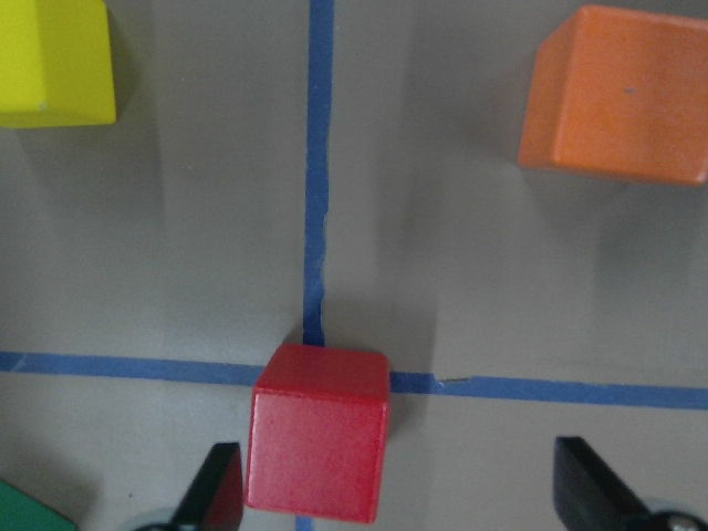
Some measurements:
If the picture were rotated 270 degrees clockwise, would the orange block located at x=617, y=110 appear above or below the green block located at x=23, y=513? Answer: above
If a hook dragged the green block located at x=23, y=513 horizontally until it reached the nearer side edge of the picture, would it move right or left? Answer: left
If the photo were cut along a vertical line running between the red block located at x=321, y=398 and the orange block located at x=617, y=110, which piece would hold the red block located at x=321, y=398, the left or right one? Answer: left
In a re-render with exponential distance fog, which would show weaker contrast, the orange block located at x=617, y=110 or the green block located at x=23, y=513? Answer: the green block
Would the camera flash's light be stronger by the time it reached the orange block located at x=617, y=110 than at the green block located at x=23, y=513? Answer: yes
